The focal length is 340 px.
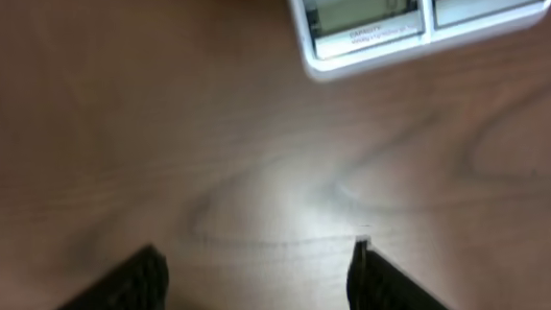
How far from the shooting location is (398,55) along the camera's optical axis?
220mm

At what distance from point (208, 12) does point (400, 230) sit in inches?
8.11

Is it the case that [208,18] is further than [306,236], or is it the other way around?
[306,236]

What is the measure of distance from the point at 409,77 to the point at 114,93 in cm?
20.0

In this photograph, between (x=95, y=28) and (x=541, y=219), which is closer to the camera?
(x=95, y=28)

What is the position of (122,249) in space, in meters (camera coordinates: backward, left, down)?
(-0.260, 0.119, 0.074)

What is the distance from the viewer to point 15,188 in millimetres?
244

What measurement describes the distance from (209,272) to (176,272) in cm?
2.6

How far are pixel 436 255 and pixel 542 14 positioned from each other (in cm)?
17.8

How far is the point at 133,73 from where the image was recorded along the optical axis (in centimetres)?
22.3

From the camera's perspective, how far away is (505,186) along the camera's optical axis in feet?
0.820

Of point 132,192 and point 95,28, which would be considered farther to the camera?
point 132,192

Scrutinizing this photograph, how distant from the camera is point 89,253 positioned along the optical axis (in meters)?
0.260

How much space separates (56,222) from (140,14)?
169 mm

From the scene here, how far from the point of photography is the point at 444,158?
0.799 ft

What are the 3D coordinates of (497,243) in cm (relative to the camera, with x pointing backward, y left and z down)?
(-26.3, -16.7, 6.7)

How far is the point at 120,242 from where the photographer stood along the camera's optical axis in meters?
0.258

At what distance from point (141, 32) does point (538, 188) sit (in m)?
0.298

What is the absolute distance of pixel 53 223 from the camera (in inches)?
9.94

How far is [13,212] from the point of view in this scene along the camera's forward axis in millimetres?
249

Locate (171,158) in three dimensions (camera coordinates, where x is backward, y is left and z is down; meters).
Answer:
(-0.240, 0.074, 0.002)
